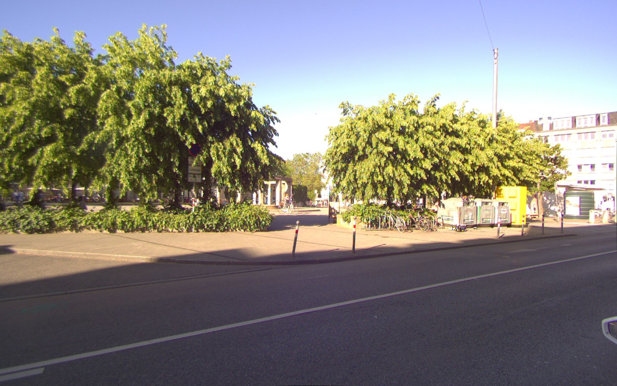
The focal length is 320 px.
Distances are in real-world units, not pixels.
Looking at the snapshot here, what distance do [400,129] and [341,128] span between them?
10.5 ft

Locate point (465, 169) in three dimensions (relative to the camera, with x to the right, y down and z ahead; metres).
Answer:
(8.97, -1.47, 18.37)

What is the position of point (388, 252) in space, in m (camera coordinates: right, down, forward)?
(2.38, 1.68, 9.77)

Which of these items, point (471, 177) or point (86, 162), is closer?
point (86, 162)

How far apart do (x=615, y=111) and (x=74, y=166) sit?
9274 cm

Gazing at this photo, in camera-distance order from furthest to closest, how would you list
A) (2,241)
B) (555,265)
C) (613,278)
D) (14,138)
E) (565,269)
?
(14,138) > (2,241) > (555,265) > (565,269) > (613,278)

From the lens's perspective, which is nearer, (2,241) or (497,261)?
(497,261)

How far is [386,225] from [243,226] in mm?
7203

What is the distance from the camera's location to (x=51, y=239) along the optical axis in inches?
403

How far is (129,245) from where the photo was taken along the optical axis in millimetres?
9380

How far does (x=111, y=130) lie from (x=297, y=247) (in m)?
8.05

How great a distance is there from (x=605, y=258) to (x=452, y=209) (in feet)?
28.7

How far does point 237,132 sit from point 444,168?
11.4 metres

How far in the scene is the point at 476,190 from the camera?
19904mm

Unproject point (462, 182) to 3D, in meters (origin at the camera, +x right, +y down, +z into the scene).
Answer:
(9.15, -0.75, 19.11)

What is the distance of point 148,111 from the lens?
12.2m

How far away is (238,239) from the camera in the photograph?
1114 centimetres

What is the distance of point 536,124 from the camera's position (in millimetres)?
72192

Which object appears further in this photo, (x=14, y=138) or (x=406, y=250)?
(x=14, y=138)

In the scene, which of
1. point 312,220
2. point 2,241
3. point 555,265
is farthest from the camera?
point 312,220

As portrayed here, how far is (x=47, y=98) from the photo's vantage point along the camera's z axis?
1143 cm

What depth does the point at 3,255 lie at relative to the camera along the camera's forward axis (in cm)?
807

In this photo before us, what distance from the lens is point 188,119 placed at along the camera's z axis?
42.1 ft
